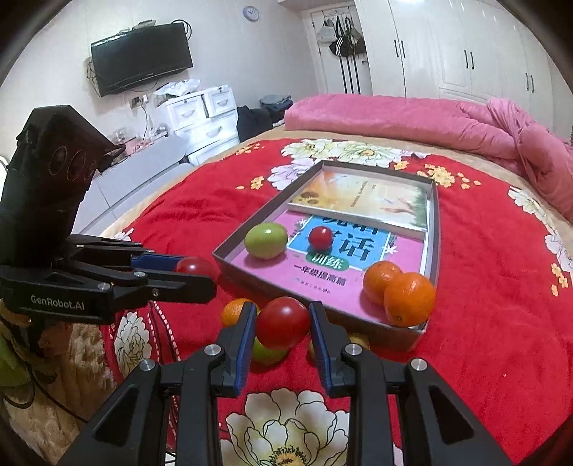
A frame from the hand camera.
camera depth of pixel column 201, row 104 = 117.9 centimetres.
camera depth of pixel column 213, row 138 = 135.3 centimetres.
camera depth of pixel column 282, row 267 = 24.5 centimetres.
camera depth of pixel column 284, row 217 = 32.2 centimetres.
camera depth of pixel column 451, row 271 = 19.3 centimetres.
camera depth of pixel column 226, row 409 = 14.3 centimetres.
